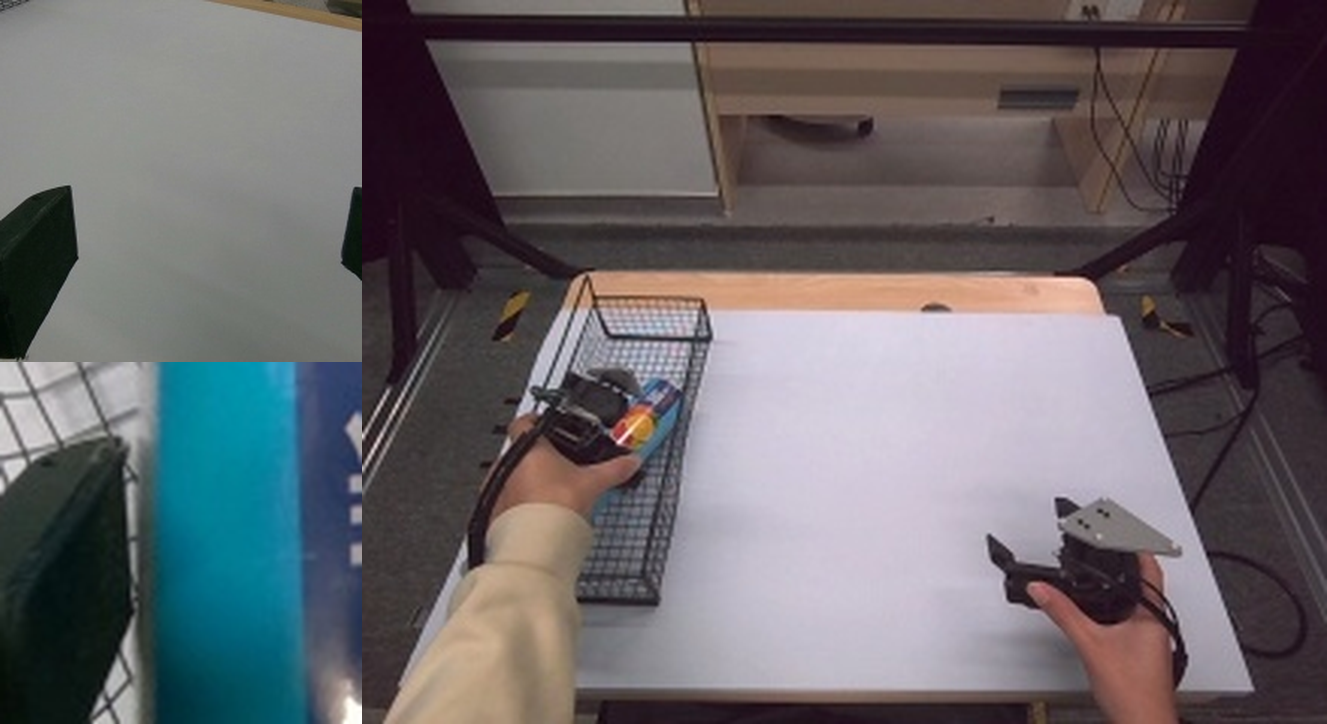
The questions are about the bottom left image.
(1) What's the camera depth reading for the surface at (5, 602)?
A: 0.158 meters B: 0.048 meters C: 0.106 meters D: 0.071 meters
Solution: D
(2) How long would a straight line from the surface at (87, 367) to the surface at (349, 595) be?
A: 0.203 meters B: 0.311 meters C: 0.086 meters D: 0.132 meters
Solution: D
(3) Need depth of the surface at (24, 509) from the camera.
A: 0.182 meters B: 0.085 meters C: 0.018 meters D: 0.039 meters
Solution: B
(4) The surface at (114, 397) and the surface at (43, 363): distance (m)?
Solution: 0.019 meters
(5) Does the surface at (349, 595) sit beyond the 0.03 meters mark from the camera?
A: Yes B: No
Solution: A
